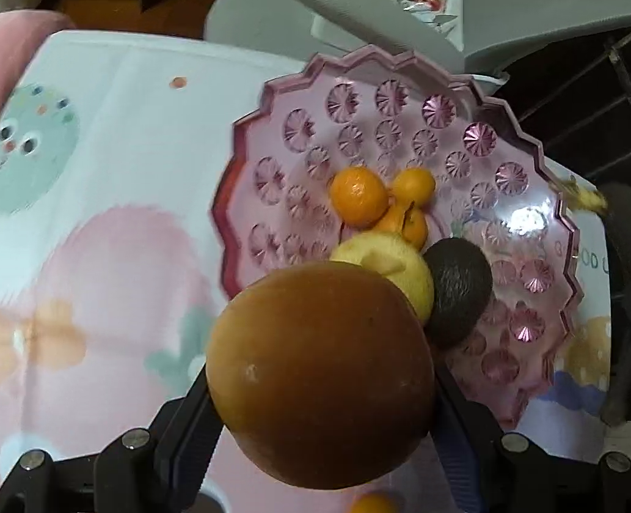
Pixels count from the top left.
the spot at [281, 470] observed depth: 88 millimeters
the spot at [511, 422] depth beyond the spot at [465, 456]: 122 millimeters
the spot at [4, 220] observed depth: 207 millimeters
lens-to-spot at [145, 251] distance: 233 millimeters
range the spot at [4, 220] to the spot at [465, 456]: 306 millimeters
